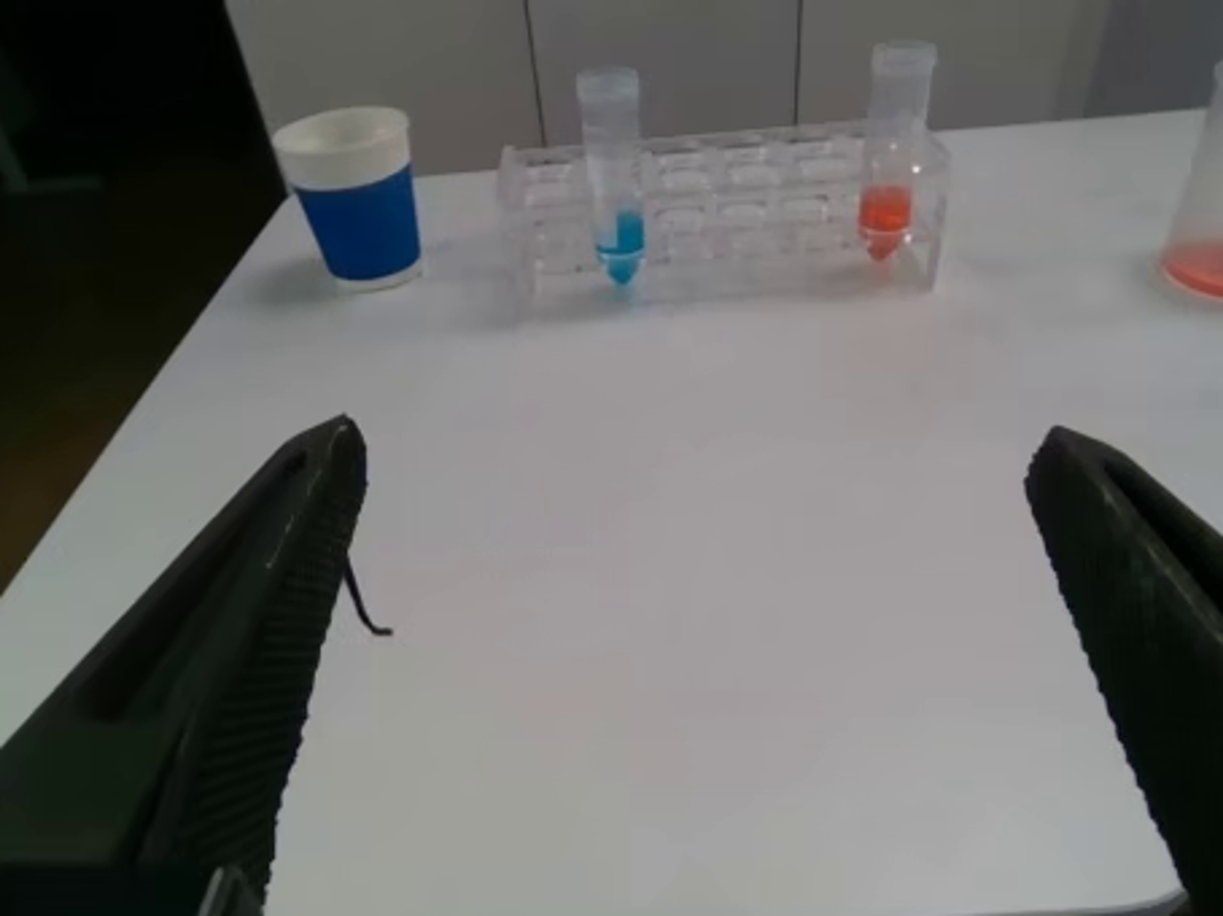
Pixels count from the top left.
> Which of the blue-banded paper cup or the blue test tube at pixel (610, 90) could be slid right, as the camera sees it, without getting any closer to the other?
the blue test tube
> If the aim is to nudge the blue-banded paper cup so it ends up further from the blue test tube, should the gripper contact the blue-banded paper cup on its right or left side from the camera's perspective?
right
